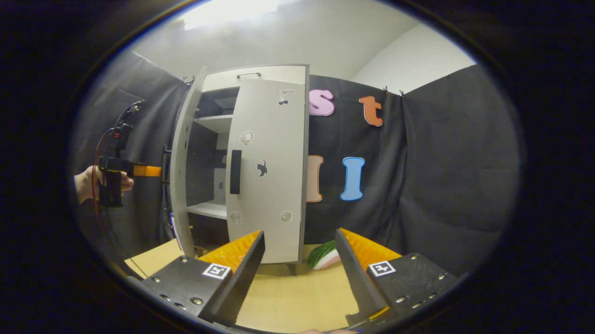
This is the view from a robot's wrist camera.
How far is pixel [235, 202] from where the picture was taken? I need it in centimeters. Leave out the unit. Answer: 46.6
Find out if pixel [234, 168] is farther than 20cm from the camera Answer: Yes.
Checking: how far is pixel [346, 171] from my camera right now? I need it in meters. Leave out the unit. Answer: 0.911
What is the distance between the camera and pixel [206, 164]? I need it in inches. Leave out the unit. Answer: 26.6
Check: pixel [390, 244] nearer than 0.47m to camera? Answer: No.
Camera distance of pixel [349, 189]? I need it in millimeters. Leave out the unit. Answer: 922
